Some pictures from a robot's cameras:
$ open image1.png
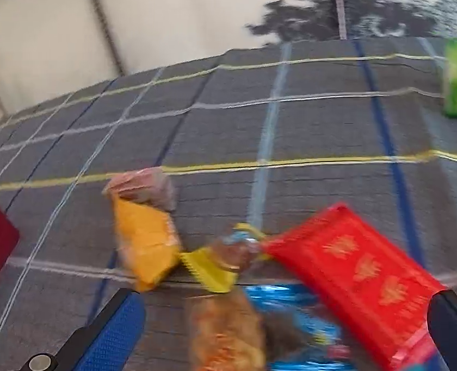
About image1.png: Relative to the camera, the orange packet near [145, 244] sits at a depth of 19.6 cm.
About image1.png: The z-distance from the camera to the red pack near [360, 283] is 15.8 cm.
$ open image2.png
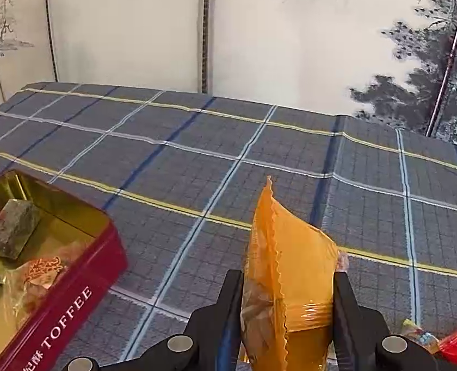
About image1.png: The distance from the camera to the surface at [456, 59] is 23.8 cm.
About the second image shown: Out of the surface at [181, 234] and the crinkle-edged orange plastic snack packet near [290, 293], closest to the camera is the crinkle-edged orange plastic snack packet near [290, 293].
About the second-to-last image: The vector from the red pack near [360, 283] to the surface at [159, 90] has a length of 39.4 cm.
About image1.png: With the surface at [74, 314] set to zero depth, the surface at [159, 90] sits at 25.1 cm.
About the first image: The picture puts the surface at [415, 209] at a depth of 19.8 cm.
